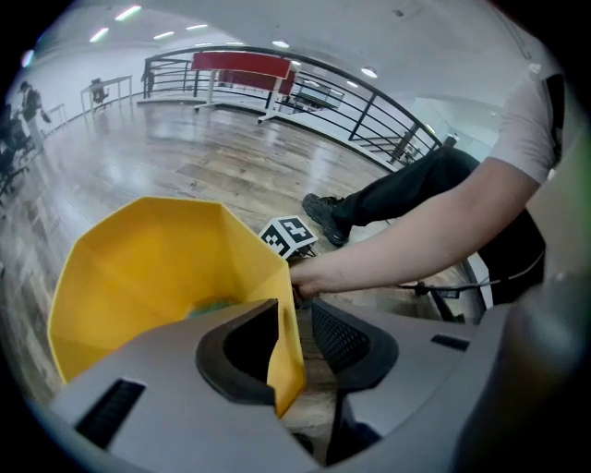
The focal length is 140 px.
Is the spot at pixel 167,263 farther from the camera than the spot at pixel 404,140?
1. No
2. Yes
1
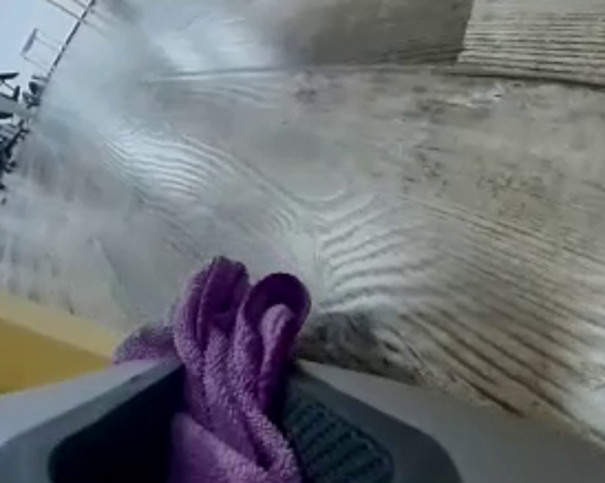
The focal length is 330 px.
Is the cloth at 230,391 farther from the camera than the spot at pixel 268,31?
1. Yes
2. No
2
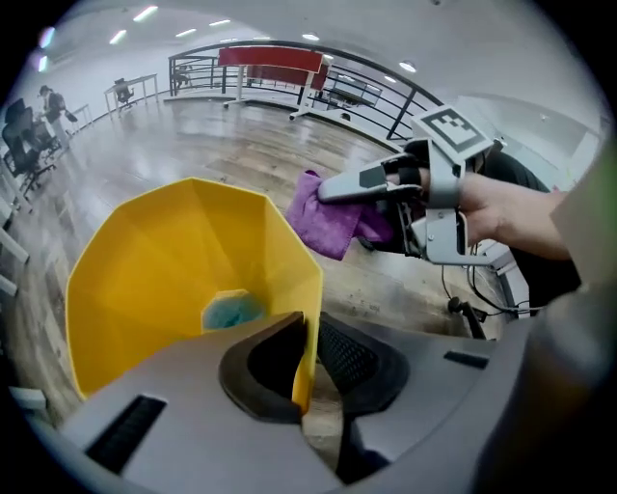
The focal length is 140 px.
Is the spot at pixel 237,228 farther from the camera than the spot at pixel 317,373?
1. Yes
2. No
2
